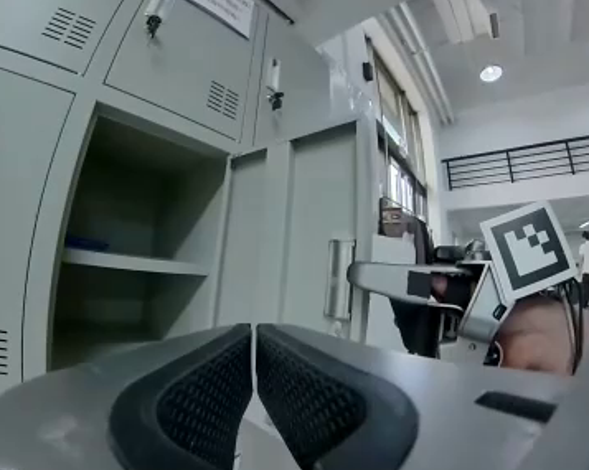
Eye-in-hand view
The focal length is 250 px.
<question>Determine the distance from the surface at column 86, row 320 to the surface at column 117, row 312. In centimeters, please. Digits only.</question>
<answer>8.8</answer>
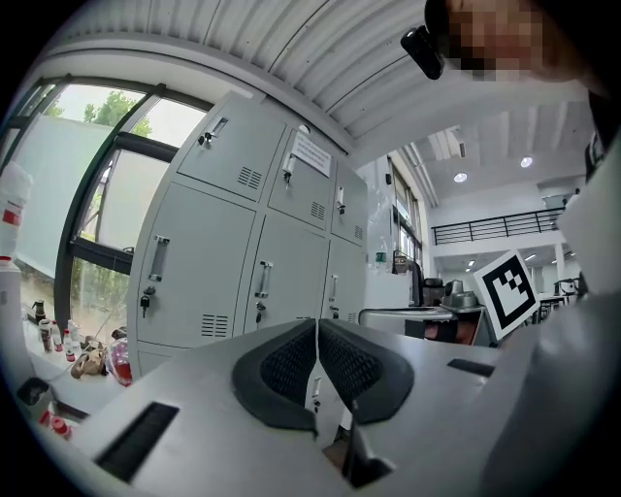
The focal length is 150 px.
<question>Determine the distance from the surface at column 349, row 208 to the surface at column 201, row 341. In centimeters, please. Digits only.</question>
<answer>79.7</answer>
